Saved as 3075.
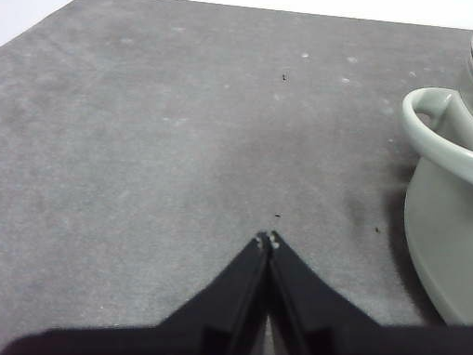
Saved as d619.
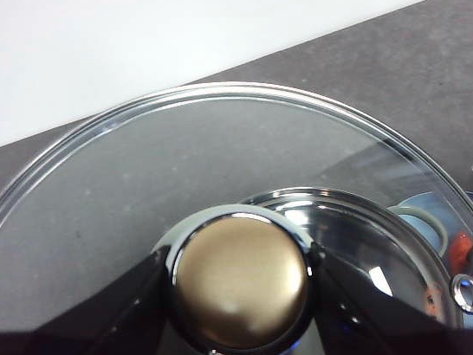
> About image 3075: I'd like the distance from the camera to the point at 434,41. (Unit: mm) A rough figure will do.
Roughly 611 mm.
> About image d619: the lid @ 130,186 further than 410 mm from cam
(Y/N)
N.
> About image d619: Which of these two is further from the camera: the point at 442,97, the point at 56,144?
The point at 442,97.
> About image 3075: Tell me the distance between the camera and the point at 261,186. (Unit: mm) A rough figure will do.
Roughly 337 mm.
